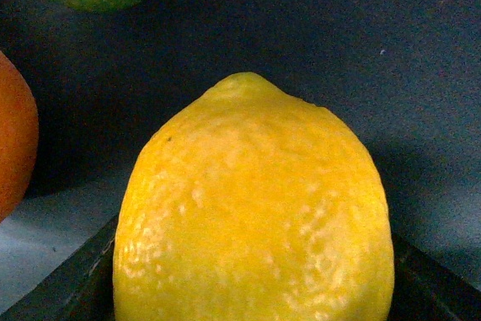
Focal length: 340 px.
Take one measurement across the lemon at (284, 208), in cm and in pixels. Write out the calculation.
Actual size ≈ 5.7 cm
Edge pixels: (121, 208), (387, 208)
Size in pixels = 387 - 121 = 266 px
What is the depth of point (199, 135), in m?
0.069
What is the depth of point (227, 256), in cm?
6.1
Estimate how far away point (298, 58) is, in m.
0.116
